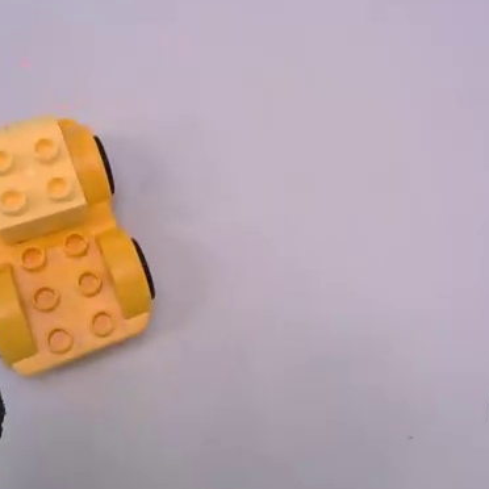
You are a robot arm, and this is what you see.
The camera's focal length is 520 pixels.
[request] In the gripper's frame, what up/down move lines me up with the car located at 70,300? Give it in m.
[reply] down: 0.043 metres
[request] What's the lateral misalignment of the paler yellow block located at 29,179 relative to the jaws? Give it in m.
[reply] left: 0.077 metres
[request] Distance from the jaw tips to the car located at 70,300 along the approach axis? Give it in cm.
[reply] 8.4 centimetres
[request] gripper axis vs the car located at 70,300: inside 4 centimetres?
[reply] nope
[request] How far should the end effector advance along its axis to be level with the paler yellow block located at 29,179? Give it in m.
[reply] 0.097 metres
